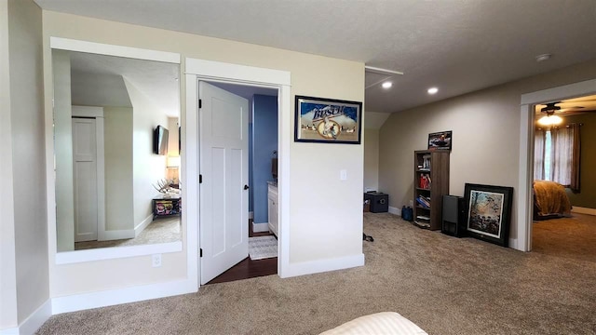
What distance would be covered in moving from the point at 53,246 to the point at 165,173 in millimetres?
965

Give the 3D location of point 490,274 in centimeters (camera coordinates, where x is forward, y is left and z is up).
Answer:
(272, -206, -114)

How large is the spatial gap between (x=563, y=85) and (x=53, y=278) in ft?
18.1

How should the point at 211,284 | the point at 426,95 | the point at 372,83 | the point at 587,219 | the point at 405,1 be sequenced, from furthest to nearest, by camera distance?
the point at 587,219, the point at 426,95, the point at 372,83, the point at 211,284, the point at 405,1

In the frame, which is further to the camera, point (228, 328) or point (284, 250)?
point (284, 250)

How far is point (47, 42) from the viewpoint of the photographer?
6.37 feet

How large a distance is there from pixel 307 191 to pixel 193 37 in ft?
5.96

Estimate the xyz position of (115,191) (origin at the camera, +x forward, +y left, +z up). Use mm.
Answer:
(2291, 1653, -215)

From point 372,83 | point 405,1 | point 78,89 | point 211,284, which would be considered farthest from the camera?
point 372,83

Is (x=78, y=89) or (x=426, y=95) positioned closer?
(x=78, y=89)

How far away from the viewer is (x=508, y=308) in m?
2.09

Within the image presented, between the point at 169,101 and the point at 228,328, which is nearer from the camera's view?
the point at 228,328

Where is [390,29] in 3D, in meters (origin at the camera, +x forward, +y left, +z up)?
(2.12, -0.77, 1.16)

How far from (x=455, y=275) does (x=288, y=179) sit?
80.6 inches

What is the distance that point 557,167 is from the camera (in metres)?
6.17

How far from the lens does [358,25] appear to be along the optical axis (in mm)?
2061

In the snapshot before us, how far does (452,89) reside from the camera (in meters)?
3.96

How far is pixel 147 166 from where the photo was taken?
94.9 inches

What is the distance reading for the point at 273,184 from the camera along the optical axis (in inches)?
162

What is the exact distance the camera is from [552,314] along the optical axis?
6.61 ft

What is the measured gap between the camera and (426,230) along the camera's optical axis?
14.6ft

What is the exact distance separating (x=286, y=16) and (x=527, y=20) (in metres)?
1.87

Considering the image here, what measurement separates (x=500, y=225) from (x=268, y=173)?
11.9ft
